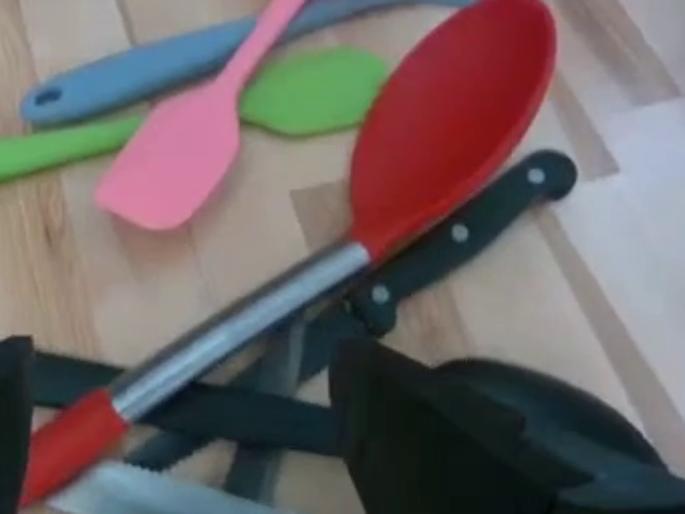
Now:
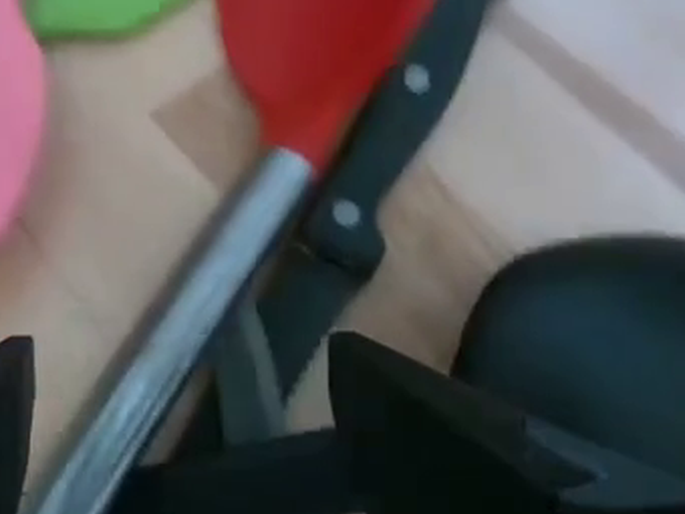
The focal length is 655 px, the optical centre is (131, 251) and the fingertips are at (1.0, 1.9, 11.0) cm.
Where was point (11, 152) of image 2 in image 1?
[200, 183]
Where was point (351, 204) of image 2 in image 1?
[385, 290]
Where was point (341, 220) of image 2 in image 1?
[375, 297]
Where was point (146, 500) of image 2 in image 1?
[195, 402]
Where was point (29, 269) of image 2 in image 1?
[183, 253]
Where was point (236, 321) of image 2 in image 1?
[289, 327]
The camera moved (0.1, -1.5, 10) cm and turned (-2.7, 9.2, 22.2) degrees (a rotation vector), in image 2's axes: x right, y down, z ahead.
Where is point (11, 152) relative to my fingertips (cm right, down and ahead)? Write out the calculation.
In image 1: (200, 183)
Lens distortion: small
Without the rotation = (200, 183) rotated by (2.7, -9.2, -22.2) degrees = (60, 151)
Parallax in x = 60 - 11 = 49 px
Pixels from centre = 60 - 131 = -71 px
Depth = (focal length · move right - pixels from centre · move ahead) / parallax = (655 · 0.1 - (-71) · 10) / 49 = (65.5 - (-710)) / 49 = 775.5 / 49 = 15.8 cm
Right of the camera = (x - centre x) · depth / focal length = (11 - 131) · 15.8 / 655 = -2.9 cm
Down from the camera = (y - centre y) · depth / focal length = (152 - 251) · 15.8 / 655 = -2.4 cm
From the fingertips = (right, down, depth) - fingertips = (-2.9, -2.4, 15.8) - (1.0, 1.9, 11.0) = (-3.9, -4.3, 4.8) cm
Between the fingers? no
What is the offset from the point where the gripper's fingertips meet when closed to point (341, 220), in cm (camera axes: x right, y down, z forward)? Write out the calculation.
In image 1: (375, 297)
Lens distortion: small
Without the rotation = (375, 297) rotated by (2.7, -9.2, -22.2) degrees = (257, 194)
Parallax in x = 257 - 341 = -84 px
Pixels from centre = 257 - 131 = 126 px
Depth = (focal length · move right - pixels from centre · move ahead) / parallax = (655 · 0.1 - 126 · 10) / (-84) = (65.5 - 1260) / (-84) = -1194.5 / (-84) = 14.2 cm
Right of the camera = (x - centre x) · depth / focal length = (341 - 131) · 14.2 / 655 = 4.6 cm
Down from the camera = (y - centre y) · depth / focal length = (220 - 251) · 14.2 / 655 = -0.7 cm
From the fingertips = (right, down, depth) - fingertips = (4.6, -0.7, 14.2) - (1.0, 1.9, 11.0) = (3.6, -2.6, 3.2) cm
Between the fingers? no
